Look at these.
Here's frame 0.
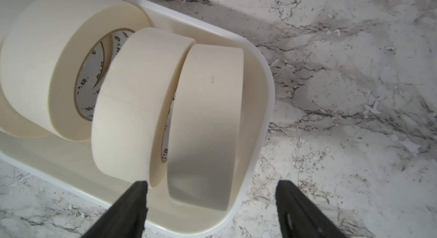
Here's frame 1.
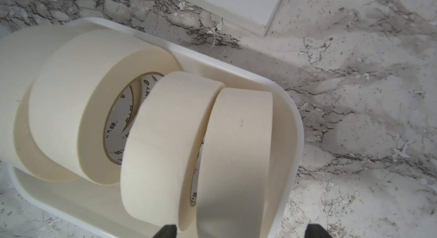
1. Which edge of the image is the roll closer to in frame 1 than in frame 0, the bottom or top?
bottom
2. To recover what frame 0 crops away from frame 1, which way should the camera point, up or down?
up
